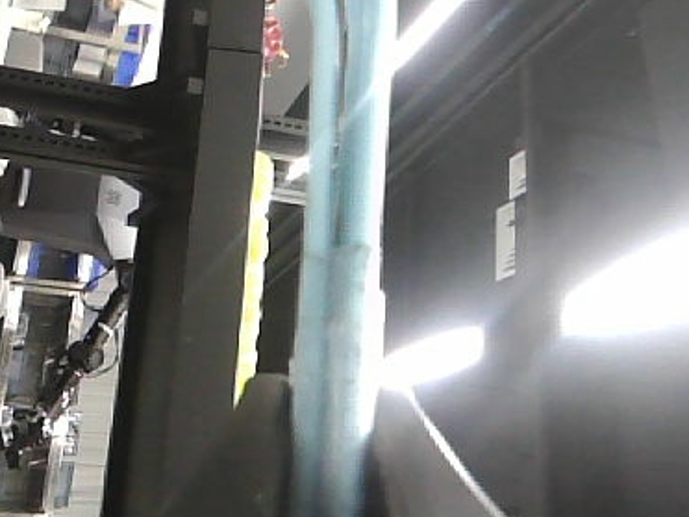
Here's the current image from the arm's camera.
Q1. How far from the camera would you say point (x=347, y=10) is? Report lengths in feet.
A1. Roughly 0.3 ft from the viewpoint.

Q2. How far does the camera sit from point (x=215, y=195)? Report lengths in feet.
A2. Looks like 5.0 ft.

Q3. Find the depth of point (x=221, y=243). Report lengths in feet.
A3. Looks like 5.0 ft.

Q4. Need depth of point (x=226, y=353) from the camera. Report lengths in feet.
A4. Somewhere near 4.8 ft.

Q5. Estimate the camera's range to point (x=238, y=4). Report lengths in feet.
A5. Estimated at 5.4 ft.

